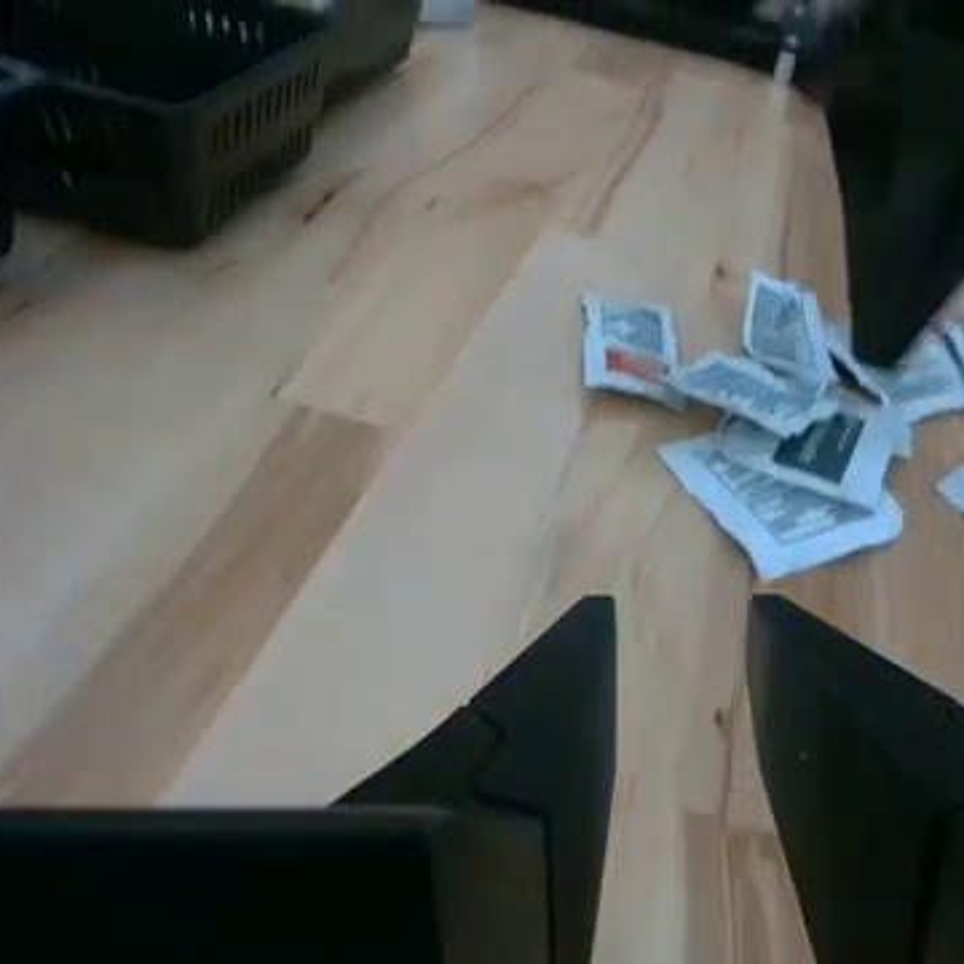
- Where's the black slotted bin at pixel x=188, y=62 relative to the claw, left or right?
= left
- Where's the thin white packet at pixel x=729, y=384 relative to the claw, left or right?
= right
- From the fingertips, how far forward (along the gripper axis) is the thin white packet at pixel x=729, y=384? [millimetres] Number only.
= 161
